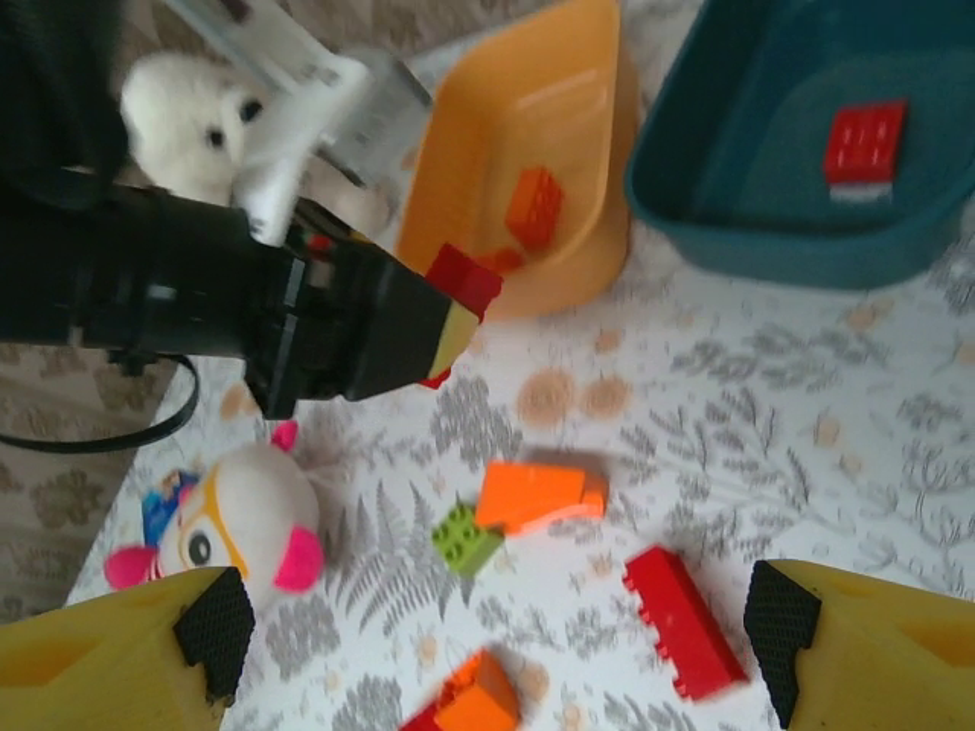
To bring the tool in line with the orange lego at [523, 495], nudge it right.
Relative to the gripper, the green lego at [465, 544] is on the left.
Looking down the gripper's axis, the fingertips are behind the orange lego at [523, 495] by 19.4 centimeters.
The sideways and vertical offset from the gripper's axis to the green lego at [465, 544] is 1.5 centimeters to the left and 16.9 centimeters down.
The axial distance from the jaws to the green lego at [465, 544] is 20.0 centimeters.
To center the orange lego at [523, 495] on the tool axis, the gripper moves 1.7 centimeters to the right and 13.0 centimeters down.
